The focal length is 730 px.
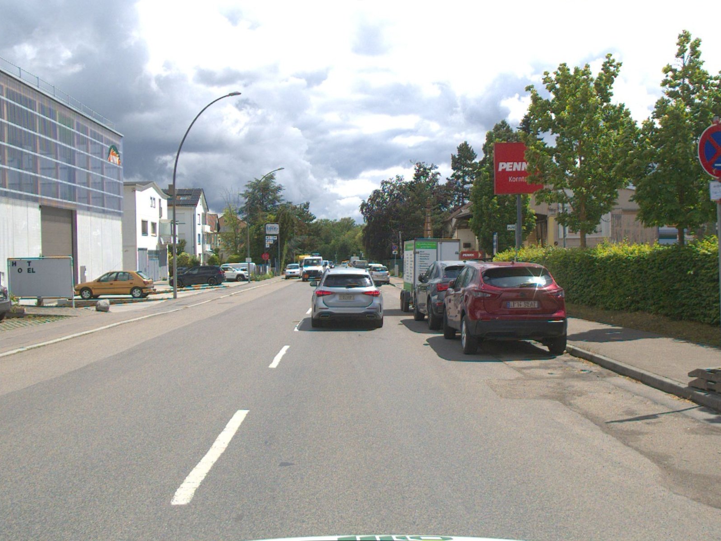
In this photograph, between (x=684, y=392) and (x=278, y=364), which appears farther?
(x=278, y=364)

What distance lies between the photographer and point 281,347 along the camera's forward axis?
14.3 metres

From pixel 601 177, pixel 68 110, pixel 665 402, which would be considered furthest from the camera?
pixel 68 110

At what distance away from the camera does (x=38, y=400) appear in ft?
29.2

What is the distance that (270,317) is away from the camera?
2235 centimetres

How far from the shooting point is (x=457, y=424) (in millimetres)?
7298

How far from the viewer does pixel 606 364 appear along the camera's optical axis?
11270 millimetres

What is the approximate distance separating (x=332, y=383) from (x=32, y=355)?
742 centimetres

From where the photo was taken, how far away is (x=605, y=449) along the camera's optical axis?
6.31 m

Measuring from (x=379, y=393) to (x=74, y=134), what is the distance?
4798 cm

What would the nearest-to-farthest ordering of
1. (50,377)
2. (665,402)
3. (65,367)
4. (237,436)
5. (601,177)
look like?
(237,436) → (665,402) → (50,377) → (65,367) → (601,177)

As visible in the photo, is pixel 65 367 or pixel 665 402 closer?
pixel 665 402

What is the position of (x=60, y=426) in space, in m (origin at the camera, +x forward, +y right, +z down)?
(7.31, -3.02, 1.49)

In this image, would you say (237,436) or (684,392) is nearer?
(237,436)

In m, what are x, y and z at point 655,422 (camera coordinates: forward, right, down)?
(7.33, 2.96, 1.45)

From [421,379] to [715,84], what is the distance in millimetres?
10122

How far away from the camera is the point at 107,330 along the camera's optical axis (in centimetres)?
1972

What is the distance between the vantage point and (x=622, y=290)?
18.4m

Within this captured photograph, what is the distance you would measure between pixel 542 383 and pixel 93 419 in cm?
580

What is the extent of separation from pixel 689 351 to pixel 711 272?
276 cm

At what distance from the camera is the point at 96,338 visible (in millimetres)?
17341

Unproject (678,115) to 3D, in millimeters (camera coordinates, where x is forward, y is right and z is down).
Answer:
(14979, 6551, -3034)

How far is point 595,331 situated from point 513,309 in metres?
3.88
